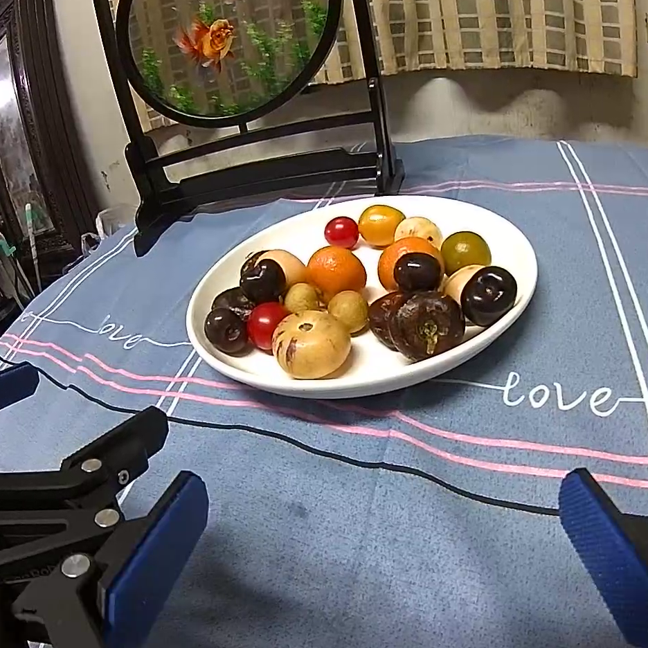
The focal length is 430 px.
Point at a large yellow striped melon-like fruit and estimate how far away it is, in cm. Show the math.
Pixel: (313, 345)
Edges: (271, 348), (351, 341)
Apparent size = sqrt((351 - 271)^2 + (348 - 341)^2) = 80 px
True size ≈ 4.6 cm
Distance from the camera = focal length * true size / apparent size = 430 * 4.6 / 80 = 24.7 cm
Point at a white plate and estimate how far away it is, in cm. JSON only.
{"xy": [516, 248], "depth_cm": 29.9}
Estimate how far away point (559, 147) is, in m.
0.495
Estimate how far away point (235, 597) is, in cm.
16.4
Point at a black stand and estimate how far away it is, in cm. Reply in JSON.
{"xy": [228, 19], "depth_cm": 35.5}
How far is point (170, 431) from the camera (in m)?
0.249
